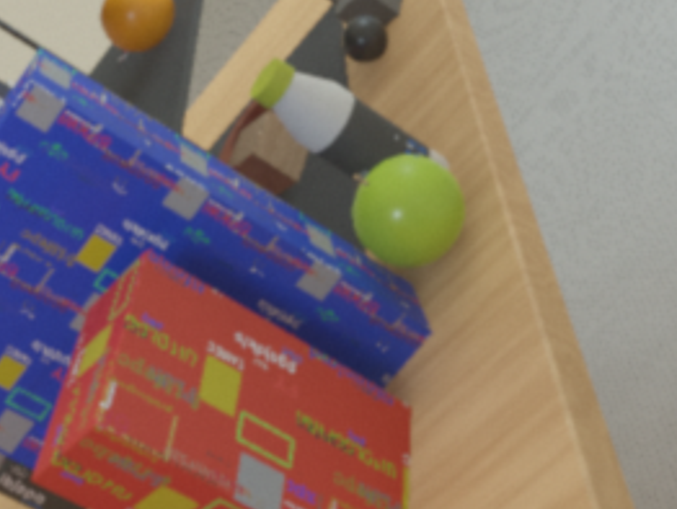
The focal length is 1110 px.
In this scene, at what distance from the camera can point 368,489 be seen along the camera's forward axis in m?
0.565

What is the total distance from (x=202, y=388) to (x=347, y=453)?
87 mm

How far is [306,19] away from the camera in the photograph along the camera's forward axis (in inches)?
46.18

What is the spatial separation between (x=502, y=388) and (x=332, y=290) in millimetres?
110

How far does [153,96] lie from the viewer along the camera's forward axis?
805mm

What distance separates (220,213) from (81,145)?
0.082 m

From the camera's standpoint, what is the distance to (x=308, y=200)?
34.66 inches

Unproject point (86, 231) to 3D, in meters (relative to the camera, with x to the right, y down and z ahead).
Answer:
(-0.133, -0.012, 0.579)

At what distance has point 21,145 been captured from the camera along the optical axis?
0.552m

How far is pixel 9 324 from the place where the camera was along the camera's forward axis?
59.8 centimetres

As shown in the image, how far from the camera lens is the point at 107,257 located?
58.8 cm

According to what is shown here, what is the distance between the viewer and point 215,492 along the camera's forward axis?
1.657 ft

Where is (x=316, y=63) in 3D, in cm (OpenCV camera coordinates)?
(-2.1, -18.1, 104.2)

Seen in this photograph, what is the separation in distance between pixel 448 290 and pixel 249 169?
0.316 meters

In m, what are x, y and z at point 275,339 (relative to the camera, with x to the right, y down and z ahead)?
(-0.033, 0.043, 0.579)

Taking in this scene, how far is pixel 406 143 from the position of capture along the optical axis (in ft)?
2.346
